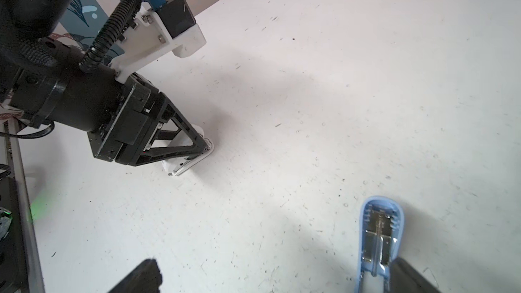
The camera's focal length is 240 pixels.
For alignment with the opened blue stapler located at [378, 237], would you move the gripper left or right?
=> right
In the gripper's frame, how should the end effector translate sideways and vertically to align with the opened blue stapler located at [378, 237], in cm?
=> right: 7.5 / down: 4.9
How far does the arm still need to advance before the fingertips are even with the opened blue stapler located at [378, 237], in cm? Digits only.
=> 5.6
